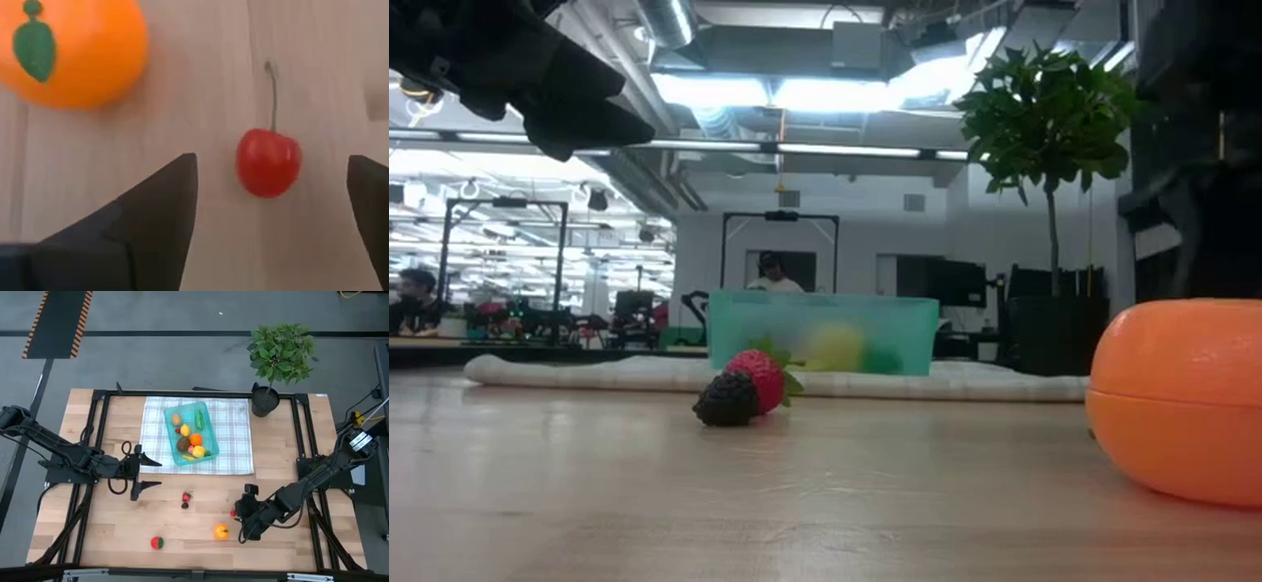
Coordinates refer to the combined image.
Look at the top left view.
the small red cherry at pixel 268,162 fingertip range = 0.7 inches
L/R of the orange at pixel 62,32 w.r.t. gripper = left
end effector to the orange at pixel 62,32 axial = 0.5 inches
